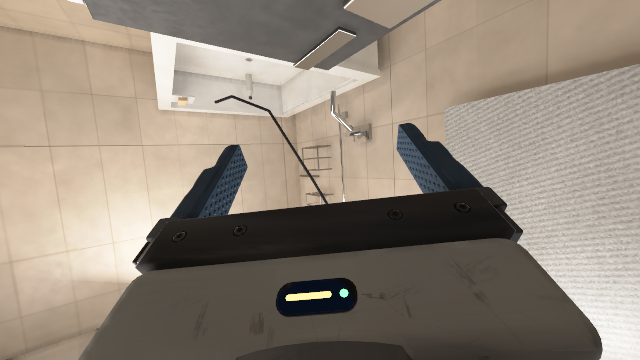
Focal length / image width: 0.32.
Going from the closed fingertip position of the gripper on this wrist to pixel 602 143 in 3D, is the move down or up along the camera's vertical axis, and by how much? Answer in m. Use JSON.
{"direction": "up", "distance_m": 0.116}

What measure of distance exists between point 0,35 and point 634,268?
3.93 m

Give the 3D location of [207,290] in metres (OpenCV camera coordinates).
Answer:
(-0.029, 0.028, 0.057)

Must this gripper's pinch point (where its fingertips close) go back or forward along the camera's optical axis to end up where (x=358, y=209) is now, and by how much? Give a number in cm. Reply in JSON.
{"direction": "back", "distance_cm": 8.7}

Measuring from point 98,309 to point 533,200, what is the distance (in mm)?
3349

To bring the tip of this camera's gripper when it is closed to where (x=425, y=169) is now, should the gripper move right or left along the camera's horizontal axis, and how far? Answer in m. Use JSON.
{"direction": "right", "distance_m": 0.056}

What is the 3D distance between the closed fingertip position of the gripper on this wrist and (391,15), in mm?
450

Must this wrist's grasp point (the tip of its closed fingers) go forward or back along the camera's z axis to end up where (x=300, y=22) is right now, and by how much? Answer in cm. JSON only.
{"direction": "forward", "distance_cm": 31.9}

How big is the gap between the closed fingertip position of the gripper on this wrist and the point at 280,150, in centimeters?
291.8

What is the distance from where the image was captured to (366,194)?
2.15 m

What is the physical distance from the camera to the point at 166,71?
1.40 meters

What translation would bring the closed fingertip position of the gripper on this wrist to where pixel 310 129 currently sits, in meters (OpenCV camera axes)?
(-0.119, -0.613, 2.672)

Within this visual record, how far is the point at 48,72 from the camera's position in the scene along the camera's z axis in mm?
1830

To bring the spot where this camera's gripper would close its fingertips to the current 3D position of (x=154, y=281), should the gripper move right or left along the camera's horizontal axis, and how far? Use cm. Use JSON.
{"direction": "left", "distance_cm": 4.5}

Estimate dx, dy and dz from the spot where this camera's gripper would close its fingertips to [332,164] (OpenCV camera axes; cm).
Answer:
(14.2, -15.1, 237.3)

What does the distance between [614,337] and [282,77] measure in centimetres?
294.3

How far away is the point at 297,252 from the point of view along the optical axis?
0.06m

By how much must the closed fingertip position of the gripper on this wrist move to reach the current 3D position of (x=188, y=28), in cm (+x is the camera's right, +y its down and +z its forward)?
(-27.9, -29.8, 31.5)

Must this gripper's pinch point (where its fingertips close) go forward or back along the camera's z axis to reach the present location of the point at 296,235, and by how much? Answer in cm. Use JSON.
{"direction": "back", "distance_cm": 9.3}

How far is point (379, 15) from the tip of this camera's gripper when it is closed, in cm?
43.9
